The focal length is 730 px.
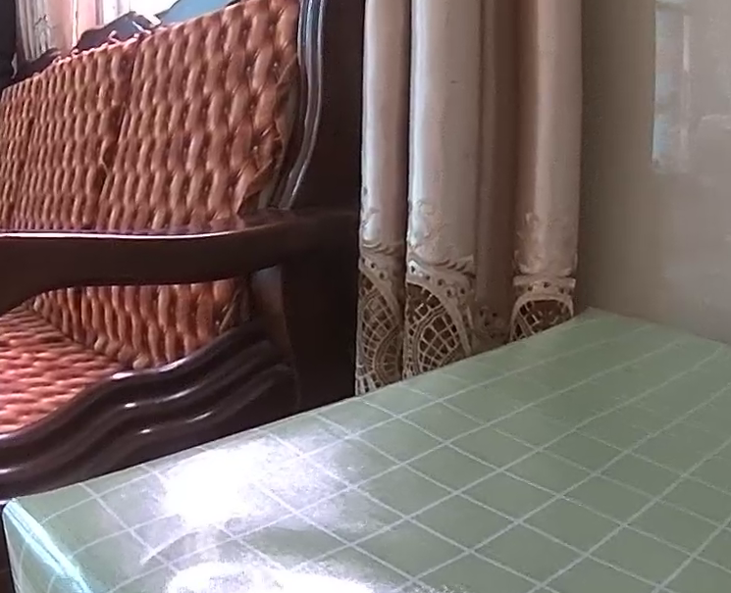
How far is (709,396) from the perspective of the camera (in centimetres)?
45.9

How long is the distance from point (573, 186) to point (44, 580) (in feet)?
1.84

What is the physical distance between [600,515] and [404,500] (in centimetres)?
9.1

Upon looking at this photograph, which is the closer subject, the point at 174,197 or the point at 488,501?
the point at 488,501

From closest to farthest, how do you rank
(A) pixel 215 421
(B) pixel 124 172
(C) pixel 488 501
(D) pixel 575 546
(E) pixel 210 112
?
(D) pixel 575 546
(C) pixel 488 501
(A) pixel 215 421
(E) pixel 210 112
(B) pixel 124 172

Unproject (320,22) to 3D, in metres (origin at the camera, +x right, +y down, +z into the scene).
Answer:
(-0.048, -0.305, 0.767)

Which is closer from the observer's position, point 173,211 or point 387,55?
point 387,55

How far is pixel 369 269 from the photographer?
0.71m

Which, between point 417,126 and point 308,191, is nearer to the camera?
point 417,126

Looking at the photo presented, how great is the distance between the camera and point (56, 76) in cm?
140.9

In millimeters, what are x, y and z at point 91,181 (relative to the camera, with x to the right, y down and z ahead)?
(-459, -210, 1181)

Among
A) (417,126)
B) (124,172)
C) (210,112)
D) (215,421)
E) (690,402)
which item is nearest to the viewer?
(690,402)

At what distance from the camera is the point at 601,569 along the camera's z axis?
27.1 cm

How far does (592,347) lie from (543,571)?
0.999ft

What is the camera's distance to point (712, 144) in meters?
0.60

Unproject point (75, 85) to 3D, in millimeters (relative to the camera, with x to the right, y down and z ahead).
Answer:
(-553, -432, 1313)

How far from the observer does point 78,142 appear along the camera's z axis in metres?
1.25

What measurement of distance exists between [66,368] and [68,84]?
0.68m

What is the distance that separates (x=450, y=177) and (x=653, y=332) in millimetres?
224

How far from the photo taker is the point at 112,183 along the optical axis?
3.720 ft

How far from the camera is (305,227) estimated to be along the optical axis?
743 mm

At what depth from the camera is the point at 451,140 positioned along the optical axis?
65.1 centimetres

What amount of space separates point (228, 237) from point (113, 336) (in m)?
0.46
